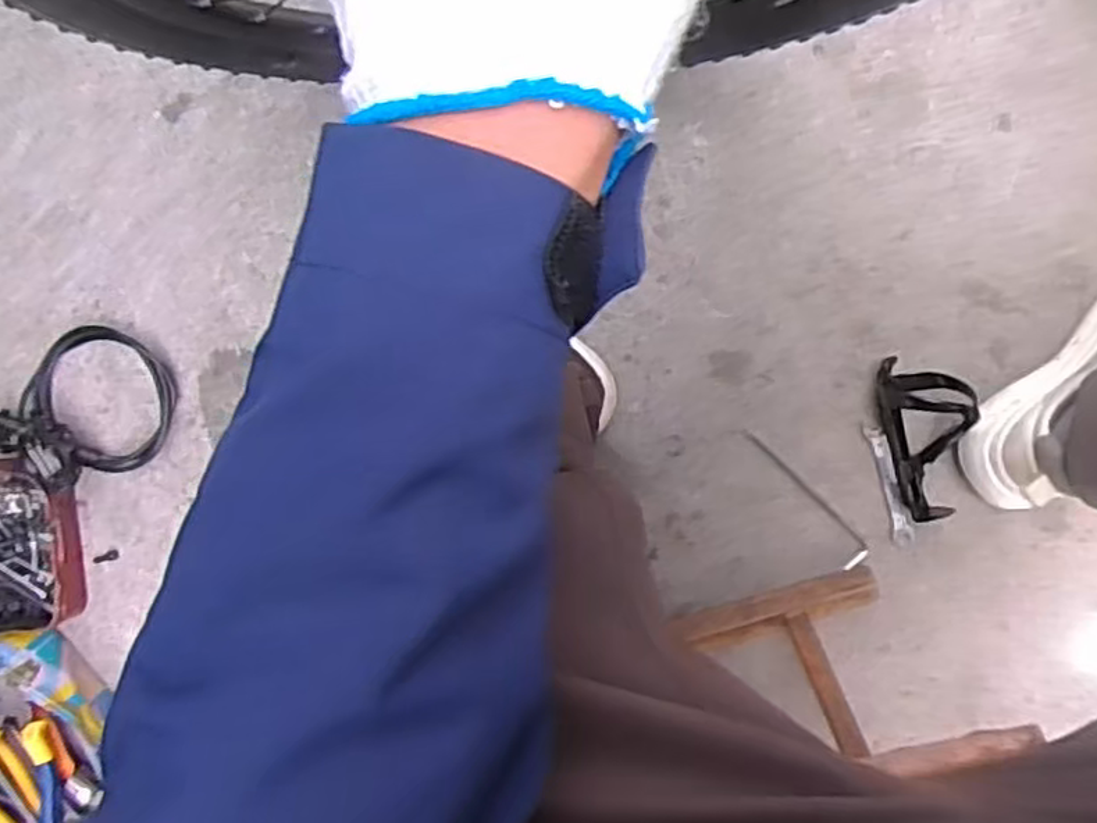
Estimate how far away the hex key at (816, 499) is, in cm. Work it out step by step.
Edges: (748, 430), (851, 570)
True span ≈ 15.9 cm
Span in pixels = sqrt((851 - 748)^2 + (570 - 430)^2) = 174 px
Focal length ≈ 860 px
Depth = focal length * true span / span in pixels = 860 * 15.9 / 174 = 78.6 cm
